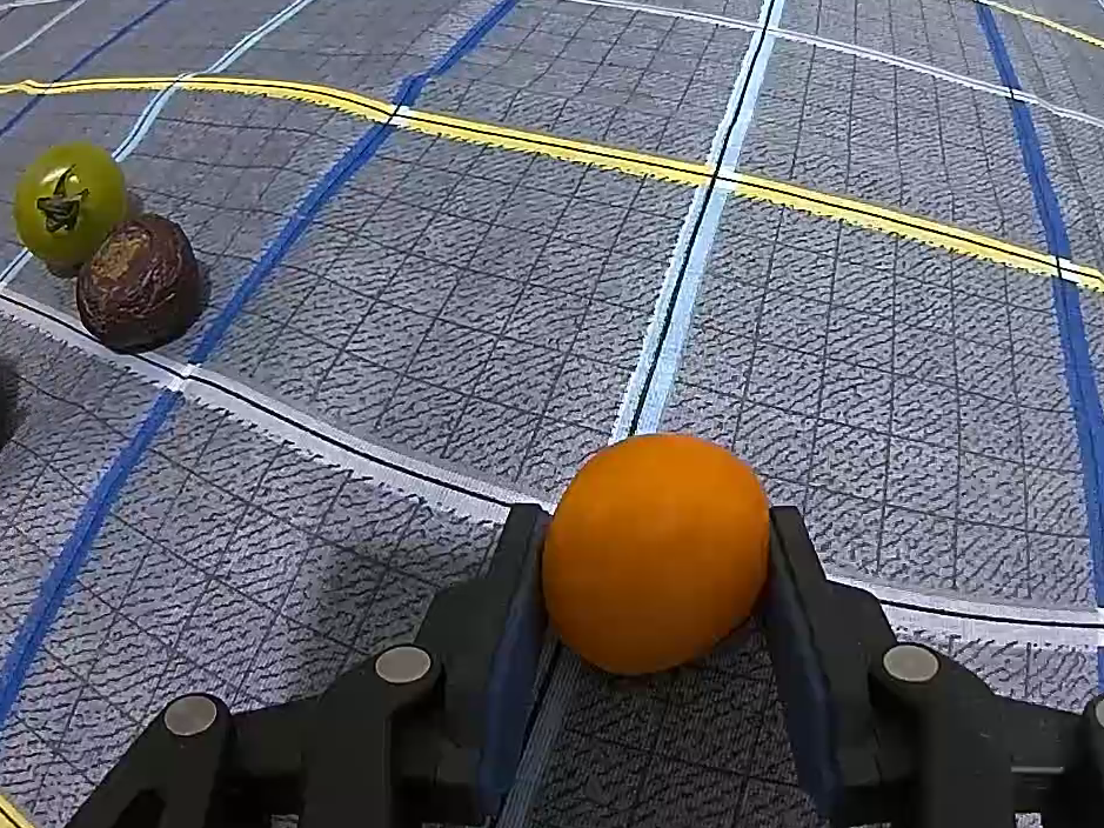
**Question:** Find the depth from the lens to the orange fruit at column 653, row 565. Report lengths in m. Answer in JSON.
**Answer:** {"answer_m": 0.097}

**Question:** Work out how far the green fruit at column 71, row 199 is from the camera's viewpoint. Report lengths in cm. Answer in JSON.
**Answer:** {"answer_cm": 14.7}

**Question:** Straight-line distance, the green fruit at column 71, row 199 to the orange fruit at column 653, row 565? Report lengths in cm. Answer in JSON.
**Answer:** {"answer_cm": 18.0}

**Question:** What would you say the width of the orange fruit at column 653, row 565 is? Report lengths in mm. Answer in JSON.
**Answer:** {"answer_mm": 33}

